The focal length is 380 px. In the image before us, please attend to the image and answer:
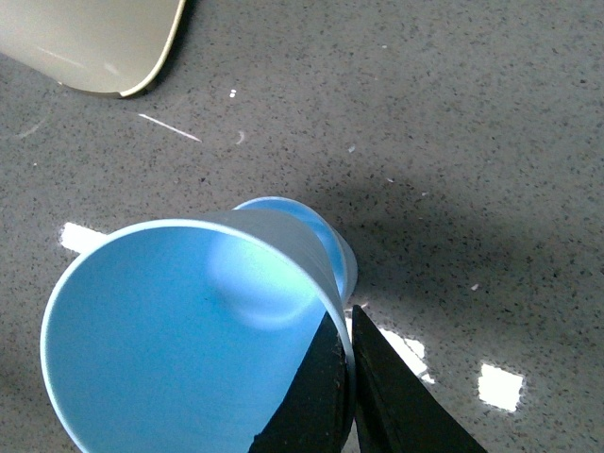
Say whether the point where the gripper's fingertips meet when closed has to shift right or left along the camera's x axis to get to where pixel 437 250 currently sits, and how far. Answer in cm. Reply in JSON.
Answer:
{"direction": "right", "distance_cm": 7.8}

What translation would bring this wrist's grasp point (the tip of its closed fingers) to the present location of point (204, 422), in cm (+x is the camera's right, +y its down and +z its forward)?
(-4.0, 4.0, 2.1)

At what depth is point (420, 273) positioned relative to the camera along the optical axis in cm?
24.0

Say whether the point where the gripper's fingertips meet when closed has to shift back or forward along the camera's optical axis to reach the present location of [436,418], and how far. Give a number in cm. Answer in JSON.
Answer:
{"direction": "back", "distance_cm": 3.7}

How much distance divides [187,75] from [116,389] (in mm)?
274

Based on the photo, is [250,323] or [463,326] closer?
[250,323]

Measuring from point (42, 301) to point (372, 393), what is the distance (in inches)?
14.67

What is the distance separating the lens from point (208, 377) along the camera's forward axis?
0.141 metres

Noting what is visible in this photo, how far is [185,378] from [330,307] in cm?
7.8

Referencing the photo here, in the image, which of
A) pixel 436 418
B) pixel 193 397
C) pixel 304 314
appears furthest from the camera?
pixel 304 314

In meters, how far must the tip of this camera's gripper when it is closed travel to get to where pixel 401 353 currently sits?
0.161

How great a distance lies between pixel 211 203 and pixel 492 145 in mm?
201

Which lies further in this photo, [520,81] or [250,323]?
[520,81]

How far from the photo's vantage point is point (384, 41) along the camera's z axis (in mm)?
261

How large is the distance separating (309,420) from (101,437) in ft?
0.220

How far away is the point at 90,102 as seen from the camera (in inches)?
13.62

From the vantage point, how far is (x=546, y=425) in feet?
0.694

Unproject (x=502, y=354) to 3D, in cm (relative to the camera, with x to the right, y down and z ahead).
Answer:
(11.9, 7.3, 22.1)

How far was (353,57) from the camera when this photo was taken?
0.877ft

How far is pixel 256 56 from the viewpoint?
29.3cm

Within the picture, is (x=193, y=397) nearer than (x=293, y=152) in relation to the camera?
Yes

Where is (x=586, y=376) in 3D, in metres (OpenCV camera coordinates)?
(0.158, 0.081, 0.207)

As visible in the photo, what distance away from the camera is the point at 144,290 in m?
0.128

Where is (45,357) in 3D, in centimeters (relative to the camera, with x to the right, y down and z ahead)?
(-6.4, 3.2, 9.3)

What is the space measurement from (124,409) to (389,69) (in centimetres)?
24.8

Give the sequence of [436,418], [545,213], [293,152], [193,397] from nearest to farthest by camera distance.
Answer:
[436,418]
[193,397]
[545,213]
[293,152]

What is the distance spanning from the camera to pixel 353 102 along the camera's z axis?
0.867 feet
